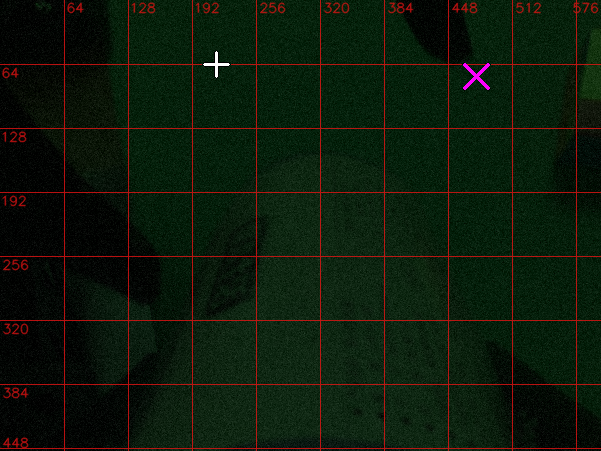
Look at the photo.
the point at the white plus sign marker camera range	39.7 centimetres
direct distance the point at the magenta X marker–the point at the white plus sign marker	17.3 centimetres
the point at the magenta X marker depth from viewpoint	35.5 centimetres
